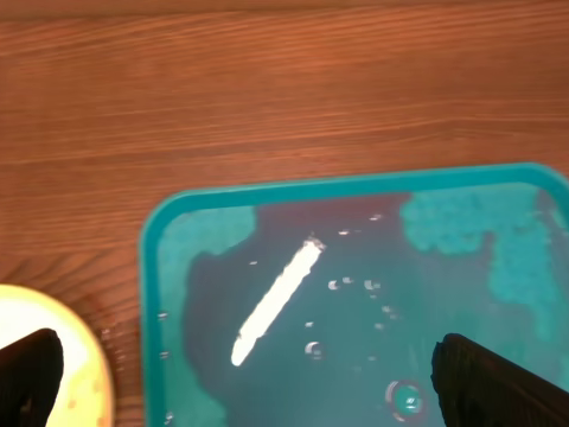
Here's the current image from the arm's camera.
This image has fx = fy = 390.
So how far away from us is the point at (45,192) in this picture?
12.7 inches

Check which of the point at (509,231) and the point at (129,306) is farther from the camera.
the point at (509,231)

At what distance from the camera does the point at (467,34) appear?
17.8 inches

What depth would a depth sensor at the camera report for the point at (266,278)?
13.0 inches

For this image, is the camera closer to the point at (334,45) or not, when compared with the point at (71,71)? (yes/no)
no

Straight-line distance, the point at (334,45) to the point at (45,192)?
12.8 inches

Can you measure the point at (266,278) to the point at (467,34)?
14.2 inches

